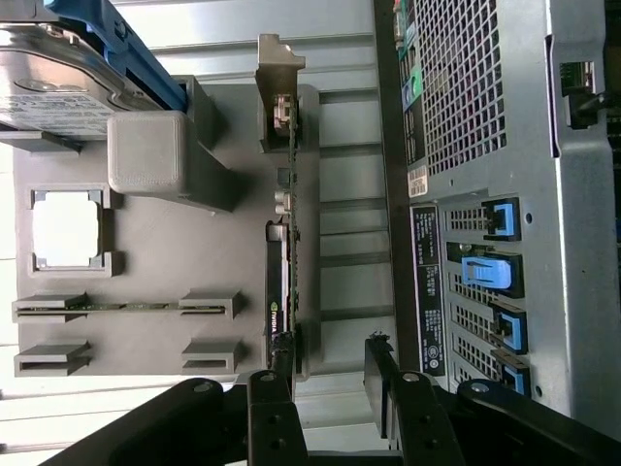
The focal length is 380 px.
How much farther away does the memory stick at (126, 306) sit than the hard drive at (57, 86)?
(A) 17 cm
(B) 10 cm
(B)
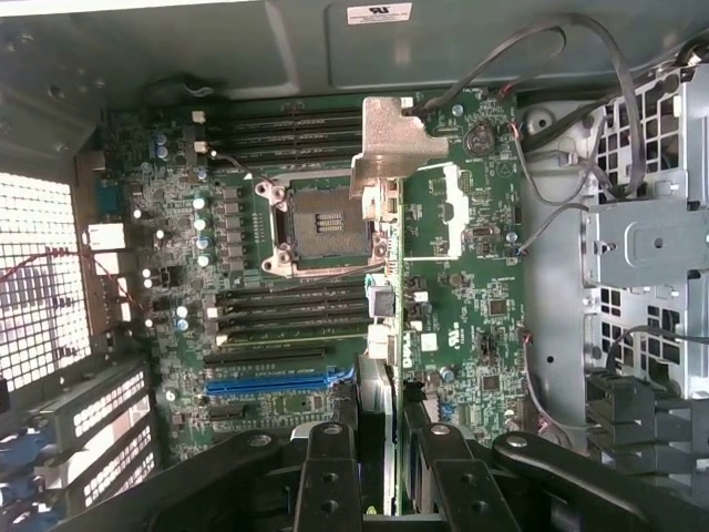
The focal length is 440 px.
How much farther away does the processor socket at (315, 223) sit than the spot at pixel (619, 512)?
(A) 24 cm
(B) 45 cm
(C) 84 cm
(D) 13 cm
(A)
